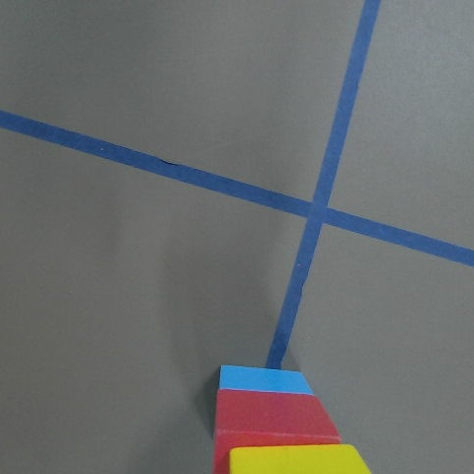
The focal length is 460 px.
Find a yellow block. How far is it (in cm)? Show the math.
Pixel: (311, 458)
Edge pixels: (230, 459), (361, 459)
Span in pixels = 361 - 230 = 131 px
Physical span: about 4.7 cm
Distance from the camera = focal length * physical span / span in pixels = 460 * 4.7 / 131 = 16.5 cm
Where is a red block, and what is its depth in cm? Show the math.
Pixel: (252, 419)
Edge pixels: (215, 431), (339, 435)
Span in pixels = sqrt((339 - 215)^2 + (435 - 431)^2) = 124 px
Physical span: about 5.0 cm
Distance from the camera = focal length * physical span / span in pixels = 460 * 5.0 / 124 = 18.5 cm
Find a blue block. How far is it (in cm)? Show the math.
Pixel: (254, 379)
Edge pixels: (220, 376), (306, 382)
Span in pixels = sqrt((306 - 220)^2 + (382 - 376)^2) = 86 px
Physical span: about 4.8 cm
Distance from the camera = focal length * physical span / span in pixels = 460 * 4.8 / 86 = 25.7 cm
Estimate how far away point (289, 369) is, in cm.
27.8
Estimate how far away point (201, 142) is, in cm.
27.7
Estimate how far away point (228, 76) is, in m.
0.277
